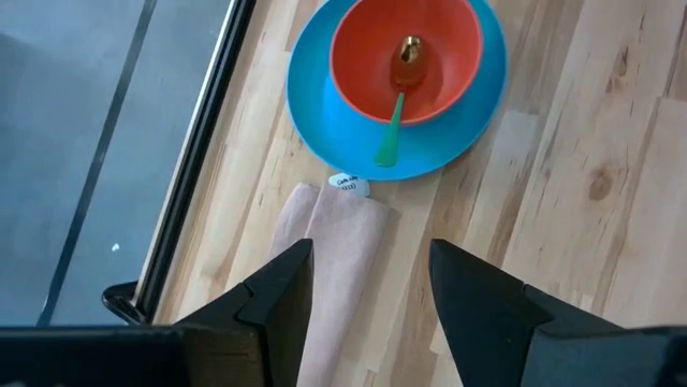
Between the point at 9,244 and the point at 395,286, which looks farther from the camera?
the point at 9,244

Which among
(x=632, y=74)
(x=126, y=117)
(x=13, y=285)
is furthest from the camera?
(x=13, y=285)

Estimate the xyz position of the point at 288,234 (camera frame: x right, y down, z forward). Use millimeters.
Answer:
(-73, 48, 436)

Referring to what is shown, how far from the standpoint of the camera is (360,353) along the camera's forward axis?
408 mm

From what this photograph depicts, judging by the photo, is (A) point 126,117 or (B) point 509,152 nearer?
(B) point 509,152

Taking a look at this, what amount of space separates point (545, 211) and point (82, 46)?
7.851ft

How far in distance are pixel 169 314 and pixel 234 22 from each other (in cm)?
42.6

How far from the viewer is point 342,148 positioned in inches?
16.52

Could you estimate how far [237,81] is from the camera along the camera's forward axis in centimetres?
49.4

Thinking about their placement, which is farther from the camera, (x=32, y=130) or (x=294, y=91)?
(x=32, y=130)

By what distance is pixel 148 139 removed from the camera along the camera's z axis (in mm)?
1680

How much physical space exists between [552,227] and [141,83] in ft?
6.37

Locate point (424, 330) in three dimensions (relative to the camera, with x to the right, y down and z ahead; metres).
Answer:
(0.088, 0.150, 0.389)

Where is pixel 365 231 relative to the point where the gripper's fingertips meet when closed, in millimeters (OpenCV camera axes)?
(12, 22, 294)

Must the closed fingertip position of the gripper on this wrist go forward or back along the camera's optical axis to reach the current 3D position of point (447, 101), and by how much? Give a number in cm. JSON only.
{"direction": "forward", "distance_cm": 25.8}

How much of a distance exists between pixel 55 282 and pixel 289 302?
233.1cm

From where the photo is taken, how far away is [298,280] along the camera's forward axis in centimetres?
8.1

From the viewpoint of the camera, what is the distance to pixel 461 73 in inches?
14.39

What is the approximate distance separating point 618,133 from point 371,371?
0.37 metres

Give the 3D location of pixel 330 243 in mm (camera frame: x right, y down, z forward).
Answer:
(-19, 56, 417)

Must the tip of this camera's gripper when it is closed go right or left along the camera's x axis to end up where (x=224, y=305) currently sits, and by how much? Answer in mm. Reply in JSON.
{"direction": "left", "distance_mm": 33}

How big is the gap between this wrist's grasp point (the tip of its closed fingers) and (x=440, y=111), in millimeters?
256

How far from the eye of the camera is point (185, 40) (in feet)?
5.46

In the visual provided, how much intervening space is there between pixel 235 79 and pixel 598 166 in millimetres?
462

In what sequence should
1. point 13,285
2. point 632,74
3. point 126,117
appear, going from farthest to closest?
point 13,285 > point 126,117 > point 632,74

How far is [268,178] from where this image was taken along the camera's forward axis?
464 mm

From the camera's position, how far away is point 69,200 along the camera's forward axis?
1.81m
